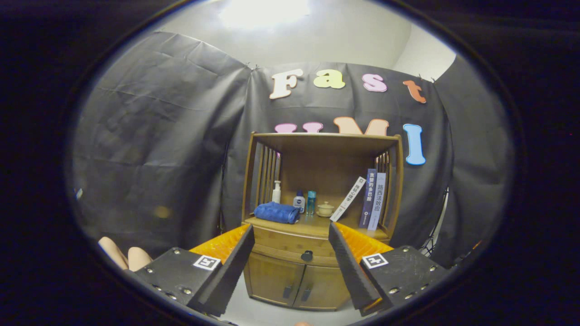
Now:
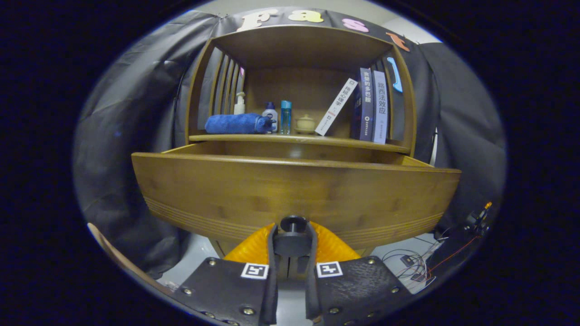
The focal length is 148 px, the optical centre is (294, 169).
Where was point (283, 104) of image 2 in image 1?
[309, 194]
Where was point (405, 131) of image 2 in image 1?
[389, 225]
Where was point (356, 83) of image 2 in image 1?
[364, 181]
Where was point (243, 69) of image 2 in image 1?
[279, 153]
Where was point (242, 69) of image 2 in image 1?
[278, 153]
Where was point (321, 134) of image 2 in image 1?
[334, 220]
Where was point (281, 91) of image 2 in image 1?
[308, 175]
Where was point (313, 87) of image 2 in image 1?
[335, 174]
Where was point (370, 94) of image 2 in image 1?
[372, 194]
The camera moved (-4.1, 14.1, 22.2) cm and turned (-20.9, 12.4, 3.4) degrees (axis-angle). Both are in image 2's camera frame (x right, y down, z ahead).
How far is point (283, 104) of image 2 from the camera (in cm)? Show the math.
In image 1: (309, 194)
Lens distortion: too large to triangulate
Depth by eye ~ 48.7 cm
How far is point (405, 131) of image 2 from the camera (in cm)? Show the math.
In image 1: (389, 225)
Lens distortion: too large to triangulate
Depth by eye ~ 27.7 cm
